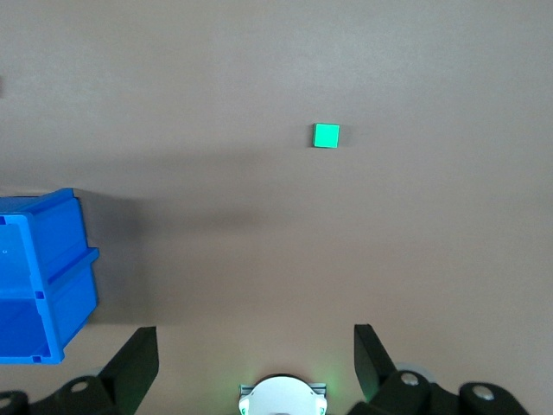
| wrist-cam vertical offset from the gripper axis to the small matte green cube | up: 135 mm |
| forward reach from the jaw tips to the small matte green cube | 375 mm |
| the small matte green cube left-right offset from the fingertips | right: 90 mm |
